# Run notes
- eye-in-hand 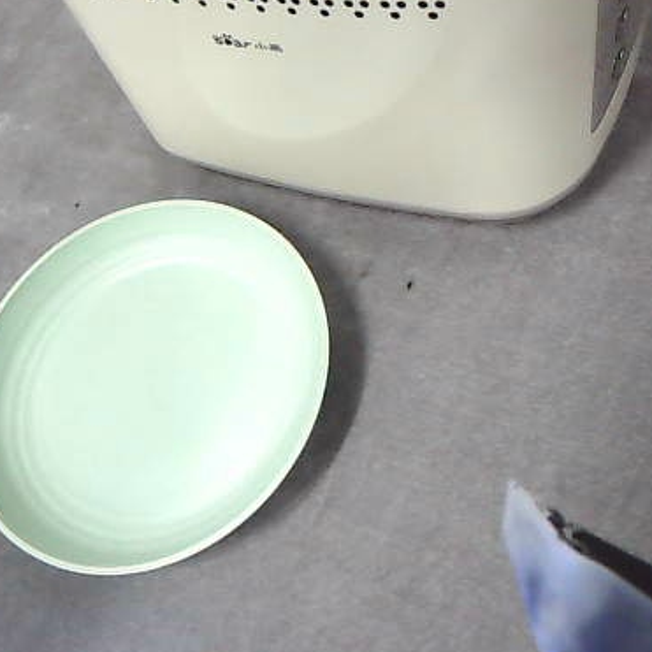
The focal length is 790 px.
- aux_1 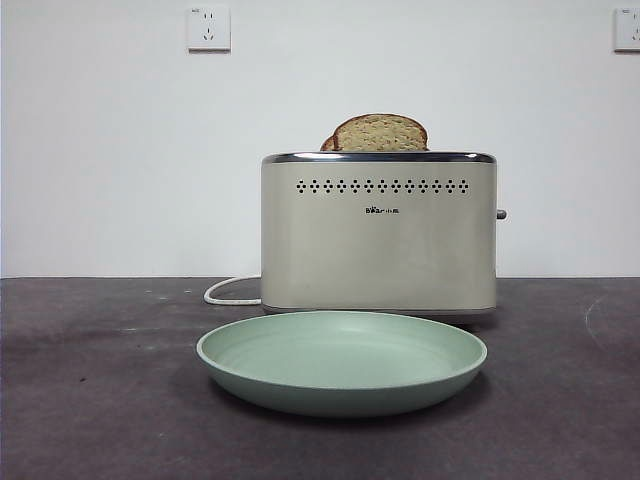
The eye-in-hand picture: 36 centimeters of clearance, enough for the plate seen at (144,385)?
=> Yes.
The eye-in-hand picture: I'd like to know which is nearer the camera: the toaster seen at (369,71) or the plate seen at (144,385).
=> The toaster.
